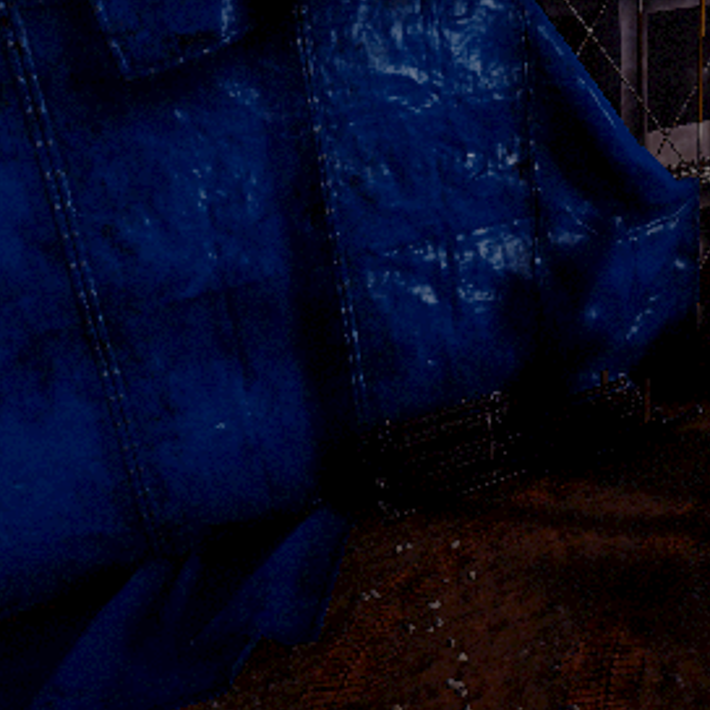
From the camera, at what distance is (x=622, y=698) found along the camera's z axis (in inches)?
328

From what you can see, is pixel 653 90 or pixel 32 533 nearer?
pixel 32 533

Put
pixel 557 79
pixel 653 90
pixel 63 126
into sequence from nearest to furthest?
pixel 63 126 < pixel 557 79 < pixel 653 90

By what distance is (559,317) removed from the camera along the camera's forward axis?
16.2m

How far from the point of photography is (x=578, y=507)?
1298 centimetres

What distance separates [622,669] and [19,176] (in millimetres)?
9829

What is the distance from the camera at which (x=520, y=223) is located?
614 inches

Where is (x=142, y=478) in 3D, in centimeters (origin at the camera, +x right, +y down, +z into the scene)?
(-335, 202, 1296)

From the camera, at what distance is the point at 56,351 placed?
39.9 feet

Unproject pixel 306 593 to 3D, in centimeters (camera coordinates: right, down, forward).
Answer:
(-69, 344, 1145)

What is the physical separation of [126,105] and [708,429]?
11.0 m

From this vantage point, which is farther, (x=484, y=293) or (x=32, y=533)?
(x=484, y=293)

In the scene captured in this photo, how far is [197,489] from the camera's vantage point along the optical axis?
1339 cm

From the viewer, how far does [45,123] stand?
11.8 meters

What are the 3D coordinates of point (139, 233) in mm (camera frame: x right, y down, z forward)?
(-3089, -1595, 12541)

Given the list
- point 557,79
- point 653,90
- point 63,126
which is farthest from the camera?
point 653,90

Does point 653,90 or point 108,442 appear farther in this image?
point 653,90

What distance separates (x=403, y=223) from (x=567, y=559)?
622cm

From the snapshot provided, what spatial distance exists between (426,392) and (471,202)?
3283mm

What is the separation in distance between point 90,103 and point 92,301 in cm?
257

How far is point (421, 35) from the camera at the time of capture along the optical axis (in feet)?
46.7

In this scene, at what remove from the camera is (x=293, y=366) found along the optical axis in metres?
13.9

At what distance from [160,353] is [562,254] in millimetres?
7691
